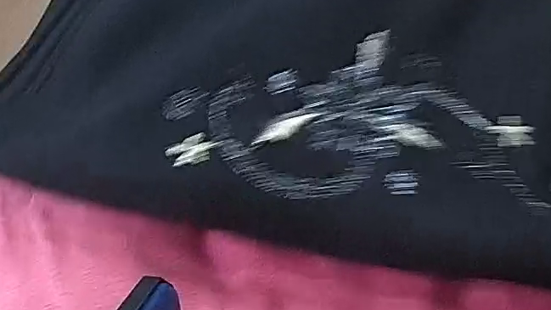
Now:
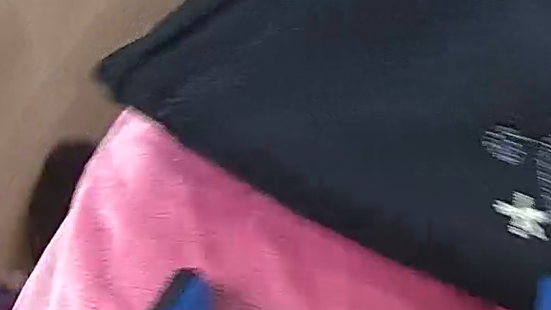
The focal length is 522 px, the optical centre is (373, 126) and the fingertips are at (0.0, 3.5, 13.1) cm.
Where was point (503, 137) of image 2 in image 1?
[181, 98]
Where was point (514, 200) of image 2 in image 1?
[186, 141]
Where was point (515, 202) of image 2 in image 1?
[186, 143]
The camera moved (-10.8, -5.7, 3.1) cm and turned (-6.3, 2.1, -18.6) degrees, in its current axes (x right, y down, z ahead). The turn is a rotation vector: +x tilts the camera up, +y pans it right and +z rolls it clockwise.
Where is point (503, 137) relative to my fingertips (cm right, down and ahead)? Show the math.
Match in image 1: (181, 98)
Lens distortion: small
Without the rotation = (181, 98) rotated by (6.3, -2.1, 18.6) degrees = (185, -25)
Shift in x = 185 - 503 = -318 px
Pixels from centre = 185 - 373 = -188 px
Depth = (focal length * move right - pixels from centre * move ahead) / shift = (522 * (-10.8) - (-188) * 3.1) / (-318) = (-5637.6 - (-582.8)) / (-318) = -5054.8 / (-318) = 15.9 cm
Right of the camera = (x - centre x) * depth / focal length = (503 - 373) * 15.9 / 522 = 4.0 cm
Down from the camera = (y - centre y) * depth / focal length = (137 - 126) * 15.9 / 522 = 0.3 cm
Offset = (right, down, depth) - fingertips = (4.0, 0.3, 15.9) - (0.0, 3.5, 13.1) = (4.0, -3.2, 2.8) cm
Between the fingers? no
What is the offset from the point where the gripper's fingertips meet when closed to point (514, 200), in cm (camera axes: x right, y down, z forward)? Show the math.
Match in image 1: (186, 141)
Lens distortion: small
Without the rotation = (186, 141) rotated by (6.3, -2.1, 18.6) degrees = (177, 19)
Shift in x = 177 - 514 = -337 px
Pixels from centre = 177 - 373 = -196 px
Depth = (focal length * move right - pixels from centre * move ahead) / shift = (522 * (-10.8) - (-196) * 3.1) / (-337) = (-5637.6 - (-607.6)) / (-337) = -5030 / (-337) = 14.9 cm
Right of the camera ≈ 4.2 cm
Down from the camera ≈ 2.2 cm
Offset = (right, down, depth) - fingertips = (4.2, 2.2, 14.9) - (0.0, 3.5, 13.1) = (4.2, -1.3, 1.8) cm
Between the fingers? no
